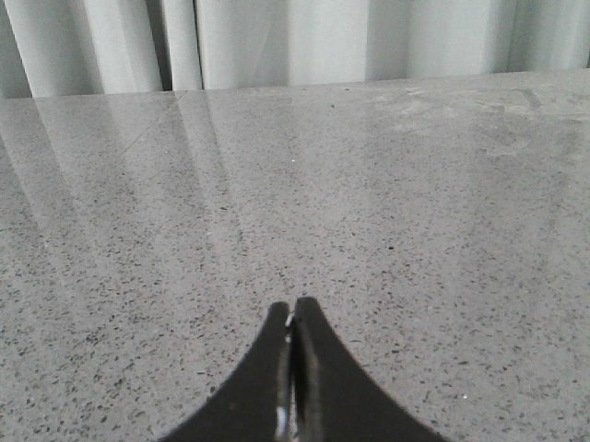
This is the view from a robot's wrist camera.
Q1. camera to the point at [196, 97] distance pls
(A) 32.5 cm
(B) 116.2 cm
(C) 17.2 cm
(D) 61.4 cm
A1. (D)

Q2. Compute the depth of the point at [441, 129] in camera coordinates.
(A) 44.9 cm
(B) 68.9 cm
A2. (A)

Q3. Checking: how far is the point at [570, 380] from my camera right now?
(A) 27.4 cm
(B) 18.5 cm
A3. (B)

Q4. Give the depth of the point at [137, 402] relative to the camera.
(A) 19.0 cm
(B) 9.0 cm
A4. (A)

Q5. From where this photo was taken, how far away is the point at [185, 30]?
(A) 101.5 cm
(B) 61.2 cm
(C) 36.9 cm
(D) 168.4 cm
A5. (B)

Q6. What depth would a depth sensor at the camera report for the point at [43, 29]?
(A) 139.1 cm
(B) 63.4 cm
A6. (B)

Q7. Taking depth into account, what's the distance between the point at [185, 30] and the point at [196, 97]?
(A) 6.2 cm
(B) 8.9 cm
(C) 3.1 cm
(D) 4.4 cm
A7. (B)

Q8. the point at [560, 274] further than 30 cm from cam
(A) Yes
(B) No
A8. (B)

